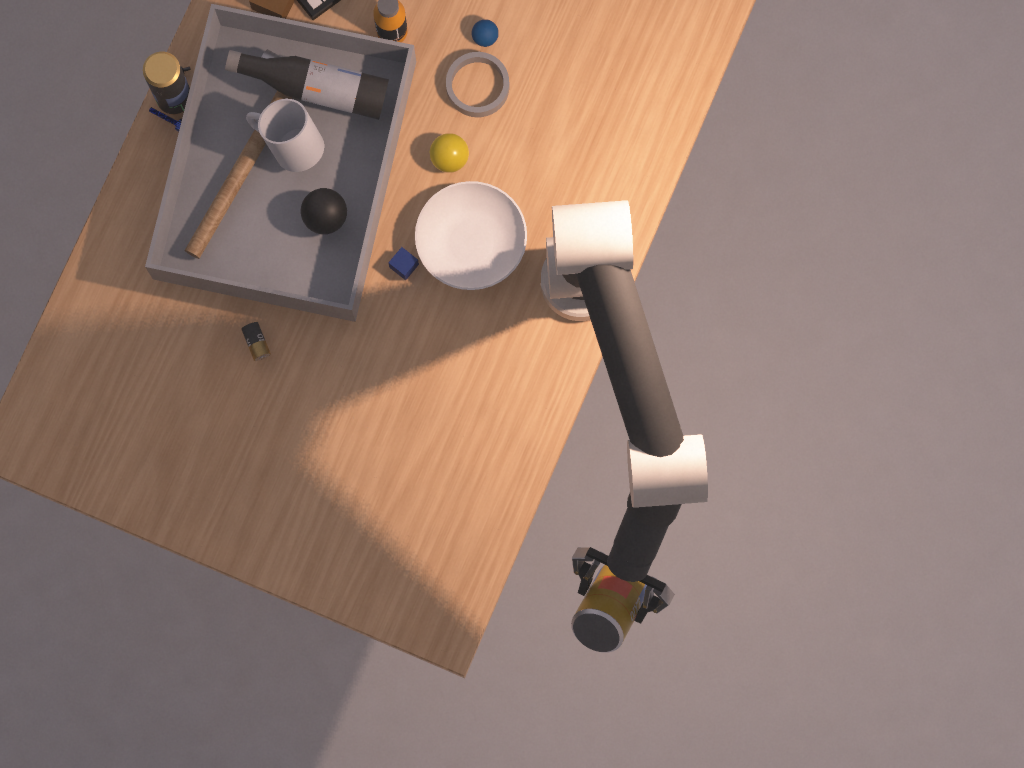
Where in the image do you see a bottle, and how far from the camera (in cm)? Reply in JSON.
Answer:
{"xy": [315, 82], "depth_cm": 350.0}

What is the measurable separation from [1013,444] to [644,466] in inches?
58.75

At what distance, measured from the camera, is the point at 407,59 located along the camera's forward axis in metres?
3.52

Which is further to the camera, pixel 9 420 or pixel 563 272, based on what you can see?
pixel 9 420

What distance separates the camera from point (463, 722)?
14.089ft

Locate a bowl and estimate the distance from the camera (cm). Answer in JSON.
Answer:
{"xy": [471, 235], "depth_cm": 354.4}

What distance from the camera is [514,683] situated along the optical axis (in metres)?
4.31

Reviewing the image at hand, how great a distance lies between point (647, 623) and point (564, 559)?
18.5cm

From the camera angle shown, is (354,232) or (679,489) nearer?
(679,489)

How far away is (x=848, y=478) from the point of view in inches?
172.23

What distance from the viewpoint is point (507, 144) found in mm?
3574

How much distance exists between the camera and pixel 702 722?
4.29 metres

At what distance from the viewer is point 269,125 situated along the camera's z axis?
3.51m

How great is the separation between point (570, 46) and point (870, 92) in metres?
1.08

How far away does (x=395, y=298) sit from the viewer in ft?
11.58

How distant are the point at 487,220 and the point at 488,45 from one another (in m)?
0.26

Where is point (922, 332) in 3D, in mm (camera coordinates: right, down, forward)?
(741, -93, 4426)

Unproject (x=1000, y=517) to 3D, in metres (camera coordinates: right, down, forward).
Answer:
(0.868, 0.237, 4.359)

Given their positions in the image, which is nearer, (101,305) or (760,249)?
(101,305)
